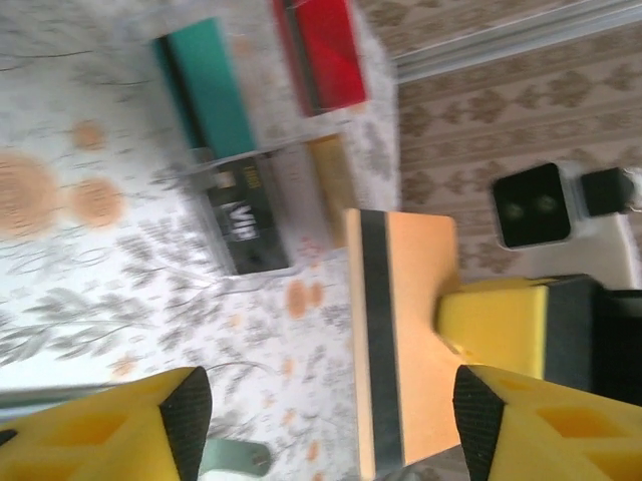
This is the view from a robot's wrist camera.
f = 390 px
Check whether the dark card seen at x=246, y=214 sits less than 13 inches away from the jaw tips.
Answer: Yes.
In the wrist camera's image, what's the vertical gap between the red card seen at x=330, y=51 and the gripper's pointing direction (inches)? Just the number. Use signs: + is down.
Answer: -3
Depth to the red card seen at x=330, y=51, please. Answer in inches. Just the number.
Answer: 11
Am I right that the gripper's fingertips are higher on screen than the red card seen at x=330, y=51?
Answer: No.
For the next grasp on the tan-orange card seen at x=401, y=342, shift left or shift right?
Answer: right
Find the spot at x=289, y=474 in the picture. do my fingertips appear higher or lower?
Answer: Higher.
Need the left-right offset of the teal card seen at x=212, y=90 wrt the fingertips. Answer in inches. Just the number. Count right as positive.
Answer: -3
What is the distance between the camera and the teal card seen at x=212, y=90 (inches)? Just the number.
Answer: 10
